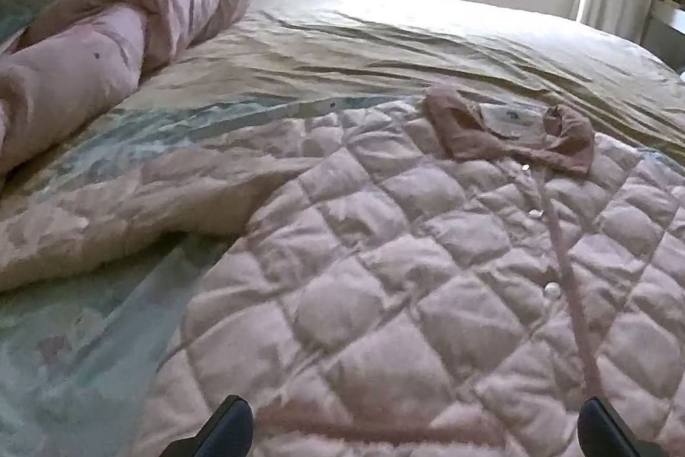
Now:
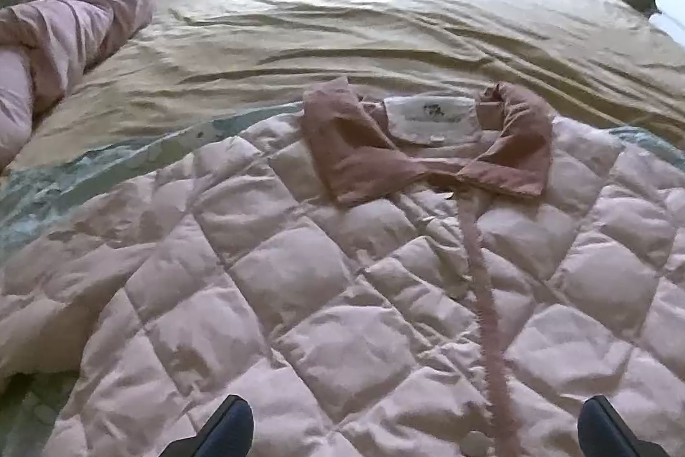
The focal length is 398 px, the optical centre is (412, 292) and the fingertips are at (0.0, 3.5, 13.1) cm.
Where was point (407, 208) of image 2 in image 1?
[501, 168]
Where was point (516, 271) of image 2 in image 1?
[572, 213]
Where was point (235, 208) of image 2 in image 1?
[381, 149]
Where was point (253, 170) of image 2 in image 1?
[390, 129]
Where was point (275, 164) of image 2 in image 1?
[406, 128]
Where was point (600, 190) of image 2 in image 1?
[625, 178]
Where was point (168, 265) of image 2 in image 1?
[334, 172]
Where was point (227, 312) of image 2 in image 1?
[380, 204]
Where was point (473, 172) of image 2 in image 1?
[542, 155]
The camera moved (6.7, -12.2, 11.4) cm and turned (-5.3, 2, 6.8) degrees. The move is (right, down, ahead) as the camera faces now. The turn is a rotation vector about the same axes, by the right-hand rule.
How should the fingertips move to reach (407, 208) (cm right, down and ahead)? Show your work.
Match in image 1: (501, 168)
Lens distortion: too large to triangulate
Depth by eye ≈ 28.8 cm
Right of the camera = (x − centre x) × depth / focal length = (407 − 412) × 28.8 / 398 = -0.4 cm
Down from the camera = (y − centre y) × depth / focal length = (208 − 292) × 28.8 / 398 = -6.1 cm
Offset = (right, down, depth) − fingertips = (-0.4, -6.1, 28.8) − (0.0, 3.5, 13.1) = (-0.4, -9.6, 15.7) cm
Would the fingertips close on that exact spot? no
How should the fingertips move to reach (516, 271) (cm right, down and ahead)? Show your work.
Match in image 1: (572, 213)
Lens distortion: too large to triangulate
Depth by eye ≈ 26.2 cm
Right of the camera ≈ 7.1 cm
Down from the camera ≈ -1.4 cm
Offset = (right, down, depth) − fingertips = (7.1, -1.4, 26.2) − (0.0, 3.5, 13.1) = (7.1, -4.9, 13.1) cm
Would the fingertips close on that exact spot? no
